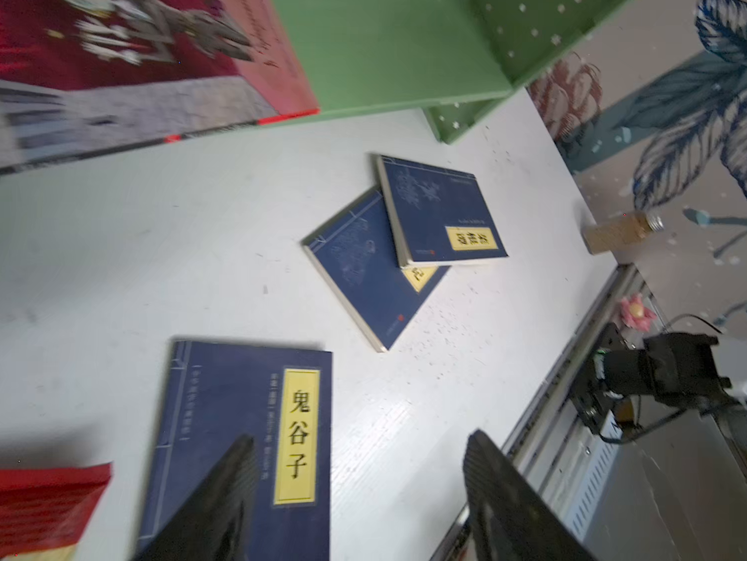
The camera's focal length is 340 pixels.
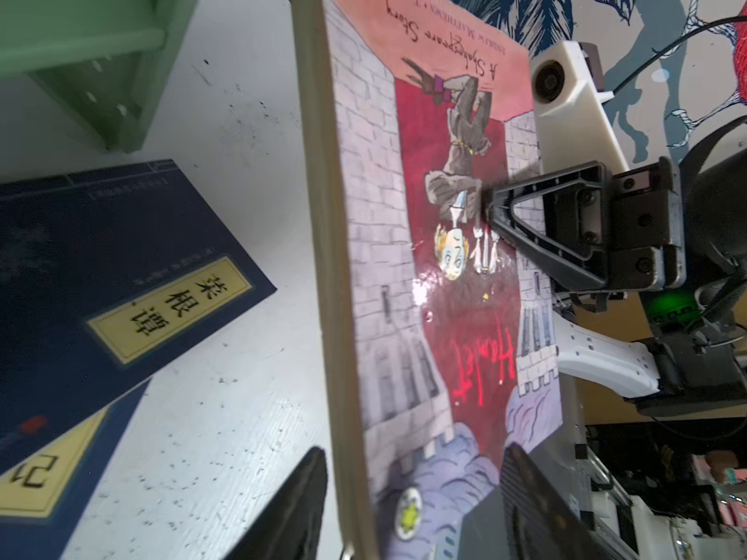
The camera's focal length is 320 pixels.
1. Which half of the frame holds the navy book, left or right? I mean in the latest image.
left
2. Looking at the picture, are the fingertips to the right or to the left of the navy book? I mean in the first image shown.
right
